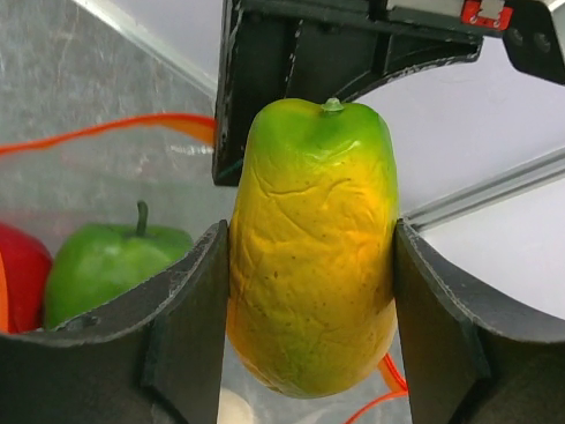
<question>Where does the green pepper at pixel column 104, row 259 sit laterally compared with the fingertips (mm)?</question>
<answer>Left by 100 millimetres.</answer>
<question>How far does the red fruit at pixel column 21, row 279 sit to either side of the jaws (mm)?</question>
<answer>Left by 142 millimetres.</answer>
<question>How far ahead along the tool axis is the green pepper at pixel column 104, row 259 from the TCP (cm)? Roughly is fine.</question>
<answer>3 centimetres.</answer>
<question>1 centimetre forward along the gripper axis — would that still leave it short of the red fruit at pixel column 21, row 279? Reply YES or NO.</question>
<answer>YES.</answer>
